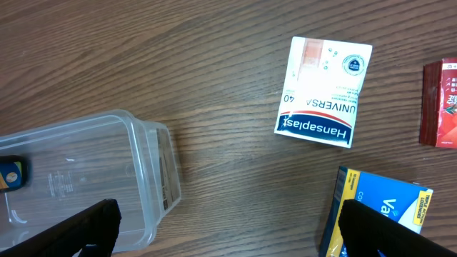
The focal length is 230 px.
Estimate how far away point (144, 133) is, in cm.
22.9
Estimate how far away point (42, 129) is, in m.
0.240
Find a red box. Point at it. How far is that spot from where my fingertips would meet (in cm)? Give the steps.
Where the fingertips would meet: at (225, 212), depth ≈ 9.5 cm
Red box: at (438, 124), depth ≈ 22.7 cm
Forward = object depth - fingertip depth = 22.7 - 9.5 = 13.2 cm
Right of the fingertips ≈ 21.0 cm
Down from the fingertips ≈ -3.8 cm
Straight-line distance = sqrt(forward^2 + right^2 + down^2) = sqrt(13.2^2 + 21.0^2 + (-3.8)^2) = 25.1 cm
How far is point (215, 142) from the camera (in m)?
0.302
